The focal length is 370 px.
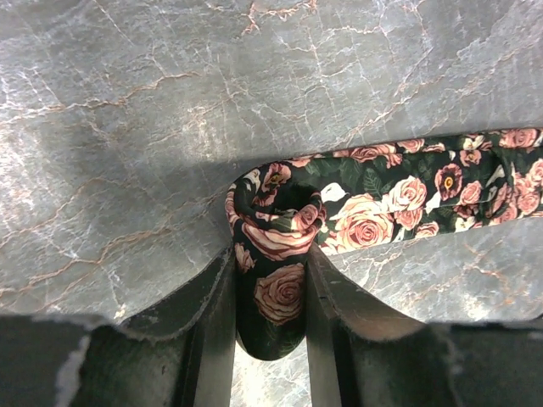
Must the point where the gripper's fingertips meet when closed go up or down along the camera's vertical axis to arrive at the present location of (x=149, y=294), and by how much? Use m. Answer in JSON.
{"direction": "down", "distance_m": 0.021}

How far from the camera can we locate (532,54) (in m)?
0.238

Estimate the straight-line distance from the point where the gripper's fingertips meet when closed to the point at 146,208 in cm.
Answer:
5.4

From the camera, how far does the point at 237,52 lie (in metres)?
0.151

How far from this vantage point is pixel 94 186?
0.139 metres

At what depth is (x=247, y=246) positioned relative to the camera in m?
0.116

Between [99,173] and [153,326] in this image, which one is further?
[99,173]

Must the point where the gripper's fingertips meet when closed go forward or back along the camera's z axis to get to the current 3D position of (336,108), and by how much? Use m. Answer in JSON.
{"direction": "forward", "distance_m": 0.030}

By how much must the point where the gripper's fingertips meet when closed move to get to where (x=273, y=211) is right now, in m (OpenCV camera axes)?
(0.001, -0.016, 0.007)

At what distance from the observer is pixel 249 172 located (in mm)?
151

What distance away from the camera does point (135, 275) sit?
0.155 meters

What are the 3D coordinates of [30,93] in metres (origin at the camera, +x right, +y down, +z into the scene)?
(-0.081, -0.037, 0.123)

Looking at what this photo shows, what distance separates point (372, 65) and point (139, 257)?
0.142 meters

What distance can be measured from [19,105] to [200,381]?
112 mm

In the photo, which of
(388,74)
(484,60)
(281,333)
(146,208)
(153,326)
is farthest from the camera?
(484,60)

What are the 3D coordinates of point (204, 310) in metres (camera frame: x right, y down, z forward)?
(-0.015, 0.024, 0.081)

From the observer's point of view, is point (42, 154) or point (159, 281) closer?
point (42, 154)

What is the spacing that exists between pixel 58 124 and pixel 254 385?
0.532 feet

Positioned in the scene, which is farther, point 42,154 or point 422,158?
point 422,158

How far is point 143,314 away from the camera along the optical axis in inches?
3.12

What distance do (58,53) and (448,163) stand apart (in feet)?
0.650

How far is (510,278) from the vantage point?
30.2 centimetres

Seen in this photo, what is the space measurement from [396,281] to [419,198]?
60mm

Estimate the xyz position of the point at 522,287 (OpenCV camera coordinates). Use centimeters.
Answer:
(22.0, 7.3, 31.6)

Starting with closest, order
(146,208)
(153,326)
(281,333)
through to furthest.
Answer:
(153,326)
(281,333)
(146,208)

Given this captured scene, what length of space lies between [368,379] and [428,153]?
0.177 m

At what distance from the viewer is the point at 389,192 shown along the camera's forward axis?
0.640ft
